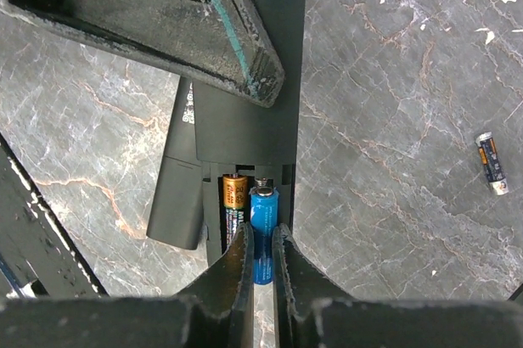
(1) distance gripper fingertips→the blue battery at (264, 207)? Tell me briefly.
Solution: Estimated at 1.7 centimetres.
